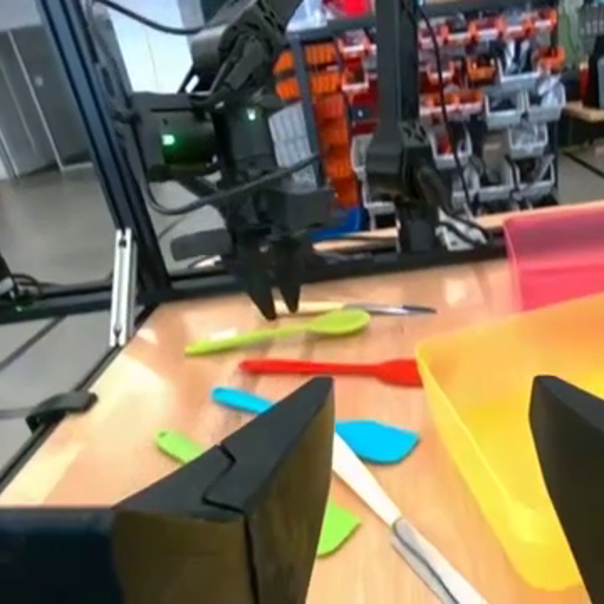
The arm brings its fingertips to the green spatula at (x=177, y=445) by translating the gripper 6.8 inches to the left, 8.1 inches down and 10.8 inches forward.
Measured in the wrist cam image, the cream-handled knife at (x=426, y=561)'s vertical distance from the end effector's aim line is 7.6 inches down.
For the fingertips to be even with the cream-handled knife at (x=426, y=561), the arm must advance 5.7 inches.
